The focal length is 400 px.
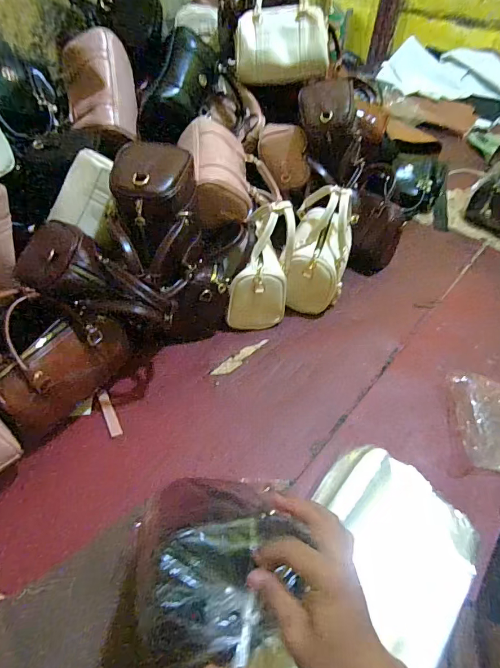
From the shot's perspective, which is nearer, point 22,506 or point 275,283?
point 22,506

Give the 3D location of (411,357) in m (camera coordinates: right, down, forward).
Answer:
(0.336, 0.048, 0.805)

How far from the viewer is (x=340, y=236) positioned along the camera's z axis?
80.9 centimetres

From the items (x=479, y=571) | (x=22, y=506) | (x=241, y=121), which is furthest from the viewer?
(x=241, y=121)

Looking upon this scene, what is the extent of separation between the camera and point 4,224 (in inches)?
26.92

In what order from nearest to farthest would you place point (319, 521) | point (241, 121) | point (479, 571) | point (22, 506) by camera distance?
point (319, 521)
point (479, 571)
point (22, 506)
point (241, 121)

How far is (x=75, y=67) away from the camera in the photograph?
90.9 centimetres

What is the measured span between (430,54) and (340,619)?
278.7 cm

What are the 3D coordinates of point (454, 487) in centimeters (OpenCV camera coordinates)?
(32.9, 24.5, 62.9)

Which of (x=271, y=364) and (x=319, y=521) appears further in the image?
(x=271, y=364)

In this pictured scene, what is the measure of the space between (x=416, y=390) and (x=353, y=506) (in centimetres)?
29.2

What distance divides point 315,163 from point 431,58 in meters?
1.951

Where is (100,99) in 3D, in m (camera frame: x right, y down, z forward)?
(-0.336, -0.532, 0.895)

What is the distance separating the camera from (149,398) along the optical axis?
2.373 ft

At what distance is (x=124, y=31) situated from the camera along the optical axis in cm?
94.2

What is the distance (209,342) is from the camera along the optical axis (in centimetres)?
81.0

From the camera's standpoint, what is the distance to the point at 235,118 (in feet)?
3.474

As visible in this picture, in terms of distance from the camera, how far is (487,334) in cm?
89.2

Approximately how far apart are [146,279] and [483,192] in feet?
3.643

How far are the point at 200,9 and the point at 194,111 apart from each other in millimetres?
427

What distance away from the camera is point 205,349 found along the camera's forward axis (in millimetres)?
799

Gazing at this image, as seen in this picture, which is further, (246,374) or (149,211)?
(246,374)

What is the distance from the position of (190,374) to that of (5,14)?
0.961 m
